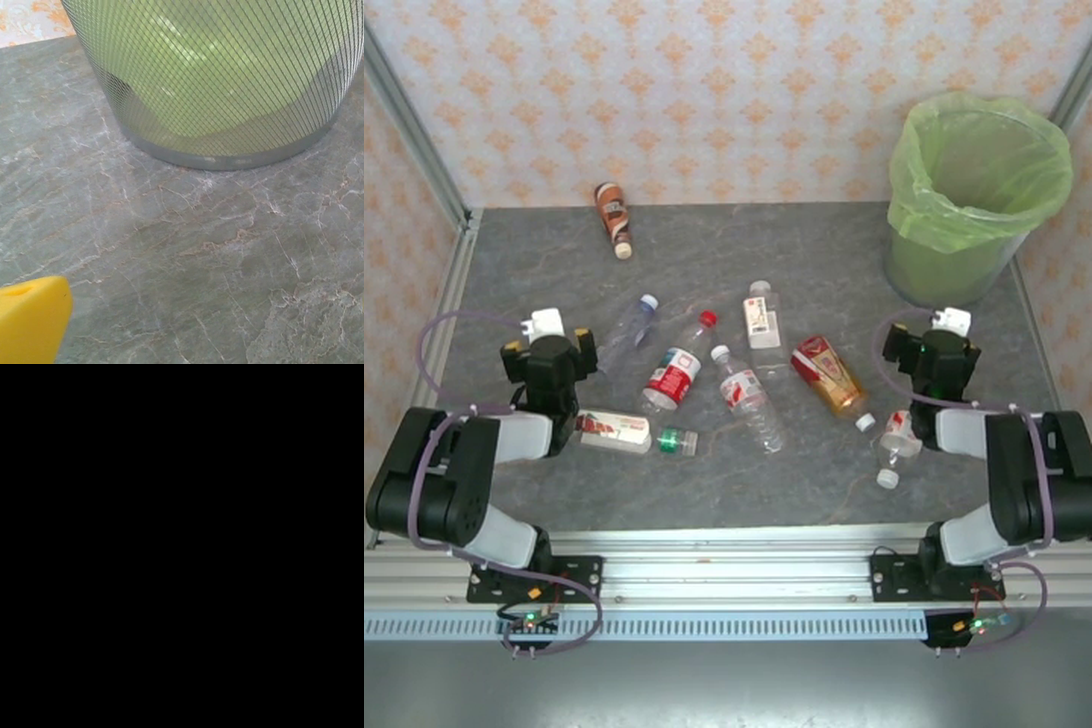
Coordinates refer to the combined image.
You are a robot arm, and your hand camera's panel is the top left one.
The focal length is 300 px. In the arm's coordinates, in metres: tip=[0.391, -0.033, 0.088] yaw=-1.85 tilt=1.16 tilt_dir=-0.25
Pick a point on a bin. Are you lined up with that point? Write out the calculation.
Bin: at (221, 84)
Where the gripper would land if lowered straight down: (227, 343)
Error right in the image ≈ 0.003 m
Error up in the image ≈ 0.108 m
Image right, in the arm's axes = (cos(yaw), sin(yaw)) = (cos(-1.85), sin(-1.85)) = (-0.276, -0.961)
Image up, in the arm's axes = (-sin(yaw), cos(yaw)) = (0.961, -0.276)
Move = error right × image right + error up × image up = 0.003 × (-0.276, -0.961) + 0.108 × (0.961, -0.276) = (0.103, -0.033) m
Target = tip + move = (0.391, -0.033) + (0.103, -0.033) = (0.494, -0.066) m
Length of the move = √(0.103² + (-0.033)²) = 0.108 m
Lined up (within 0.02 m)? 0.108 ≥ 0.02, so no
